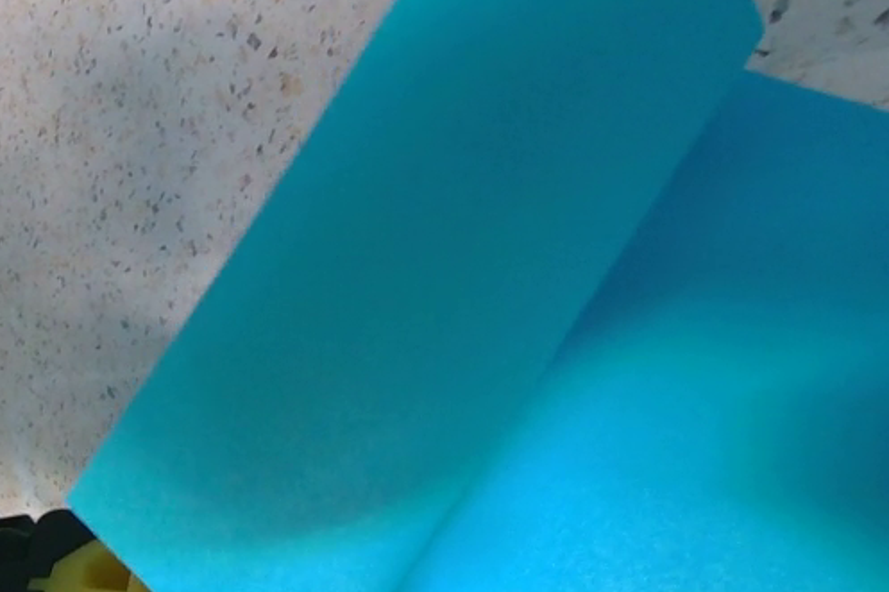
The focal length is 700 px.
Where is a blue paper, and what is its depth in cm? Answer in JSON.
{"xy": [530, 93], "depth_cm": 9.5}
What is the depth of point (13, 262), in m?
0.269
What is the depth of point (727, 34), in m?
0.094
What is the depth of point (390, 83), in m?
0.095
